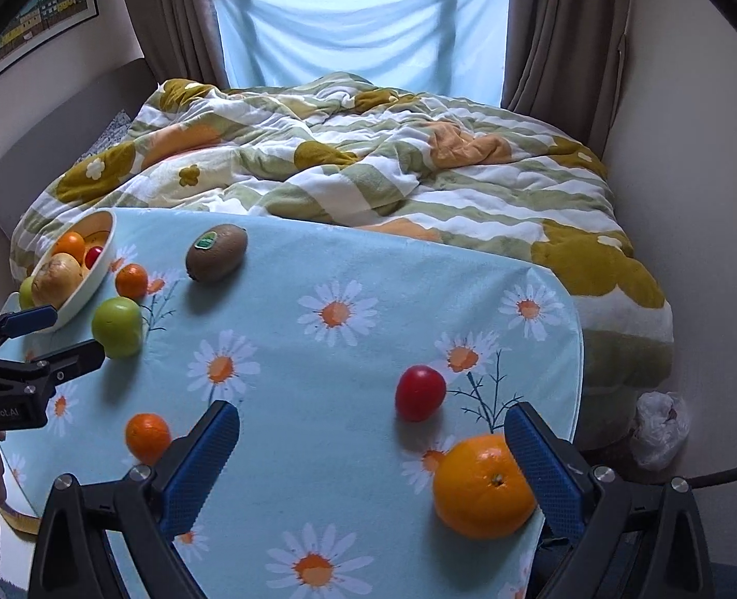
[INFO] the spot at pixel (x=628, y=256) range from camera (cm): 38.9
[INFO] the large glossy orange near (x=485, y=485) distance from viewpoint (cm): 12.2
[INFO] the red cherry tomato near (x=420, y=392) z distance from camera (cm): 17.8
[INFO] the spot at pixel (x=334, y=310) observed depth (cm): 24.3
